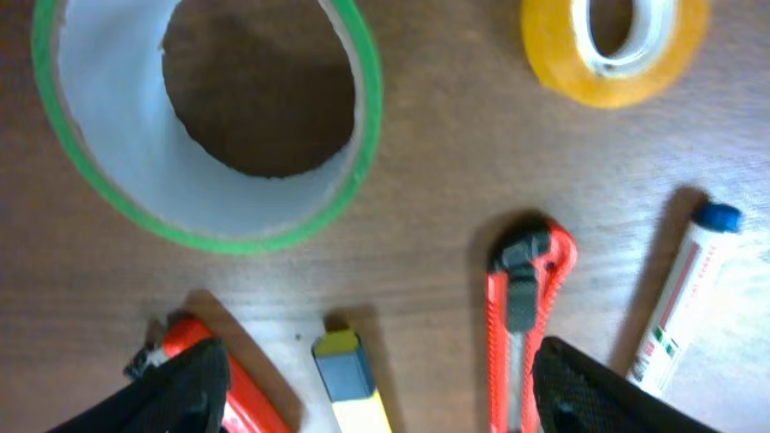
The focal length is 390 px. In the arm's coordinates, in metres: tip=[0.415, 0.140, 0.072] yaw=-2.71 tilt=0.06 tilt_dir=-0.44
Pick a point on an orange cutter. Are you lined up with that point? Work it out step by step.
Orange cutter: at (521, 325)
Going straight down, the gripper lands at: (391, 219)
Gap right in the picture ≈ 0.060 m
Gap up in the picture ≈ -0.046 m
Picture right, in the arm's axes = (cos(yaw), sin(yaw)) = (cos(-2.71), sin(-2.71)) = (-0.908, -0.418)
Picture up, in the arm's axes = (-sin(yaw), cos(yaw)) = (0.418, -0.908)
Move = gap right · picture right + gap up · picture up = 0.060 · (-0.908, -0.418) + (-0.046) · (0.418, -0.908) = (-0.074, 0.017) m
New position = tip + move = (0.415, 0.140) + (-0.074, 0.017) = (0.341, 0.157) m
Length of the move = √((-0.074)² + 0.017²) = 0.076 m
Lined up (within 0.02 m)? 0.076 ≥ 0.02, so no
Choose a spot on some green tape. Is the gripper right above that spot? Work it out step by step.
Green tape: at (203, 120)
Going straight down, the gripper lands at: (391, 219)
Gap right in the picture ≈ -0.074 m
Gap up in the picture ≈ 0.043 m
Picture right, in the arm's axes = (cos(yaw), sin(yaw)) = (cos(-2.71), sin(-2.71)) = (-0.908, -0.418)
Picture up, in the arm's axes = (-sin(yaw), cos(yaw)) = (0.418, -0.908)
Move = gap right · picture right + gap up · picture up = -0.074 · (-0.908, -0.418) + 0.043 · (0.418, -0.908) = (0.085, -0.008) m
New position = tip + move = (0.415, 0.140) + (0.085, -0.008) = (0.500, 0.132) m
Length of the move = √(0.085² + (-0.008)²) = 0.085 m
Lined up (within 0.02 m)? 0.085 ≥ 0.02, so no
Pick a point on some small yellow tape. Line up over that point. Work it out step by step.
Small yellow tape: at (614, 43)
Going straight down, the gripper lands at: (391, 219)
Gap right in the picture ≈ 0.080 m
Gap up in the picture ≈ 0.071 m
Picture right, in the arm's axes = (cos(yaw), sin(yaw)) = (cos(-2.71), sin(-2.71)) = (-0.908, -0.418)
Picture up, in the arm's axes = (-sin(yaw), cos(yaw)) = (0.418, -0.908)
Move = gap right · picture right + gap up · picture up = 0.080 · (-0.908, -0.418) + 0.071 · (0.418, -0.908) = (-0.043, -0.098) m
New position = tip + move = (0.415, 0.140) + (-0.043, -0.098) = (0.372, 0.042) m
Length of the move = √((-0.043)² + (-0.098)²) = 0.107 m
Lined up already (within 0.02 m)? 0.107 ≥ 0.02, so no
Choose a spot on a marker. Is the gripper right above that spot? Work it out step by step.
Marker: at (673, 319)
Going straight down, the gripper lands at: (391, 219)
Gap right in the picture ≈ 0.128 m
Gap up in the picture ≈ -0.042 m
Picture right, in the arm's axes = (cos(yaw), sin(yaw)) = (cos(-2.71), sin(-2.71)) = (-0.908, -0.418)
Picture up, in the arm's axes = (-sin(yaw), cos(yaw)) = (0.418, -0.908)
Move = gap right · picture right + gap up · picture up = 0.128 · (-0.908, -0.418) + (-0.042) · (0.418, -0.908) = (-0.134, -0.015) m
New position = tip + move = (0.415, 0.140) + (-0.134, -0.015) = (0.281, 0.125) m
Length of the move = √((-0.134)² + (-0.015)²) = 0.135 m
Lined up (within 0.02 m)? 0.135 ≥ 0.02, so no
